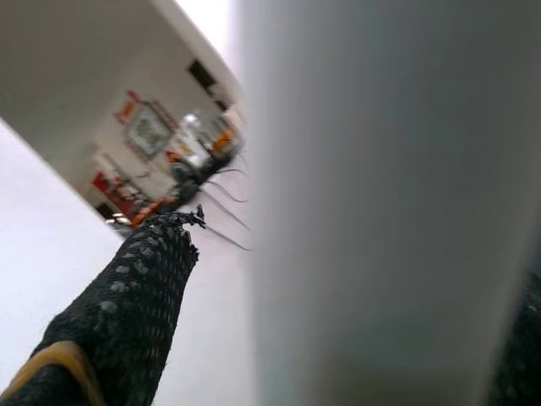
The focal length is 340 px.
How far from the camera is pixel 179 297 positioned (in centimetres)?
7.8

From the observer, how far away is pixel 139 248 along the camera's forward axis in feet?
0.248

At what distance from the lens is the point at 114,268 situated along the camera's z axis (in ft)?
0.226

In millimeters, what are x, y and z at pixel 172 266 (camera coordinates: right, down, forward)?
(-22, 15, 77)

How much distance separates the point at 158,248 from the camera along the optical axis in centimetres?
7.8

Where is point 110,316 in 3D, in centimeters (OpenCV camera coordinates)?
(-2.8, 2.1, 6.0)

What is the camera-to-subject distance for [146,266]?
71mm

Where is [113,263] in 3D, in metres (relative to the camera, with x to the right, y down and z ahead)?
(-0.033, 0.013, 0.071)

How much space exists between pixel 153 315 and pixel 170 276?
0.037ft

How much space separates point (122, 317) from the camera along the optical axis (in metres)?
0.061

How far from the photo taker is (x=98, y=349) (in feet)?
0.190

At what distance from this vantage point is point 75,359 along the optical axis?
0.056 m

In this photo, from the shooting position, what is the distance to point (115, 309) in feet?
0.199
